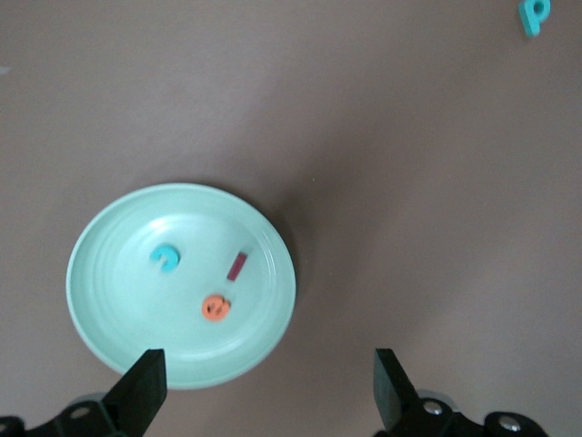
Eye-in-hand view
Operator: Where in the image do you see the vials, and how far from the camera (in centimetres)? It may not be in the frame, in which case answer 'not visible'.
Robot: not visible
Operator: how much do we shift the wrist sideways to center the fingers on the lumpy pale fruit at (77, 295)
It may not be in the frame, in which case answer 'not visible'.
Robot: not visible
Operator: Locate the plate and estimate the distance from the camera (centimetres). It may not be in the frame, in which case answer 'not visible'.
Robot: (109, 320), 32.2 centimeters
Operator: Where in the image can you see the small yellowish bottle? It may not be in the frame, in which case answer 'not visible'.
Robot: not visible
